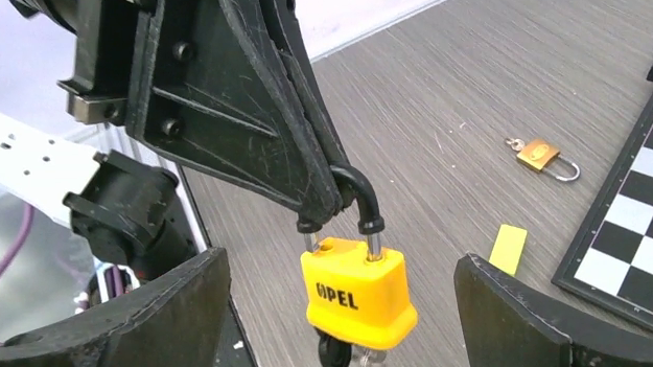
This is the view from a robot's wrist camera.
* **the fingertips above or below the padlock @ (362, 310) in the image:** above
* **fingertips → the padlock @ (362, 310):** 0.04 m
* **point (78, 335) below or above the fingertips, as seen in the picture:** below
